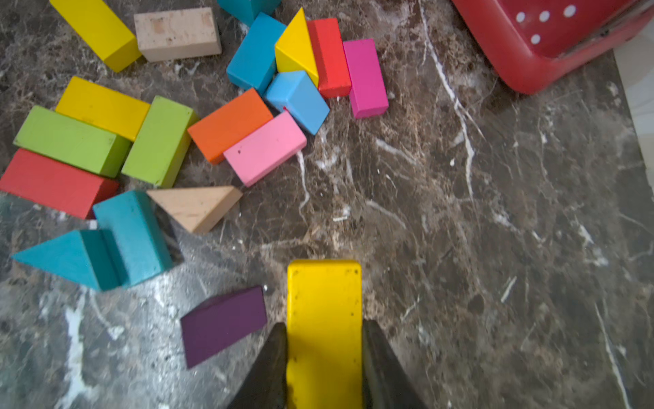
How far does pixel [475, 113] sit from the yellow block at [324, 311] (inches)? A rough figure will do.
9 in.
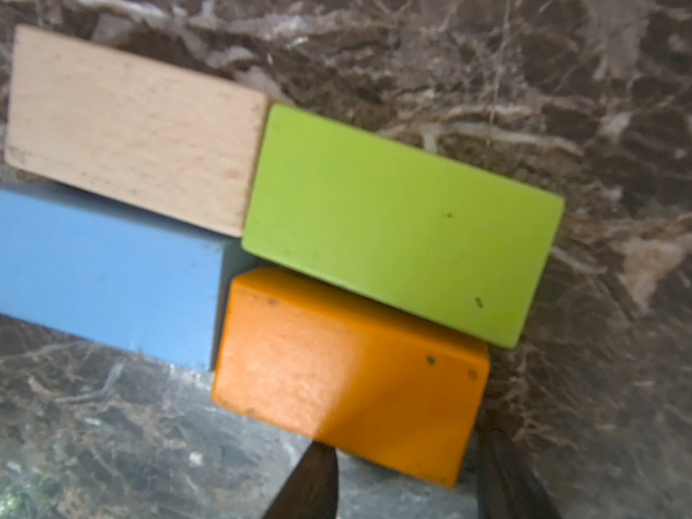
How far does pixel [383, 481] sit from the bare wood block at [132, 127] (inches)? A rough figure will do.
4 in.
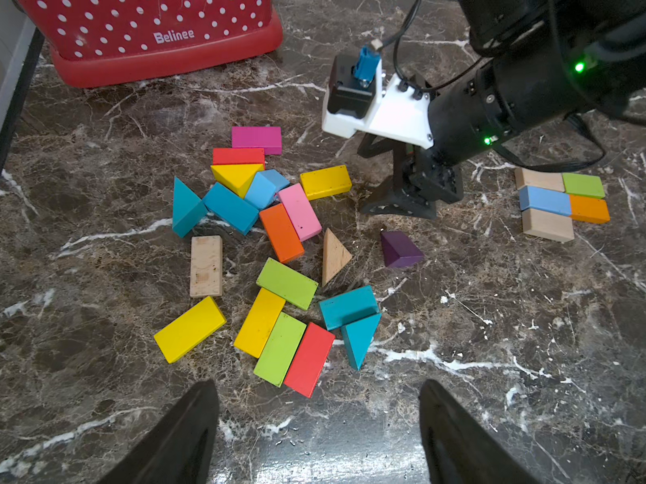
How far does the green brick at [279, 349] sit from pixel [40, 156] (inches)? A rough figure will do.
13 in.
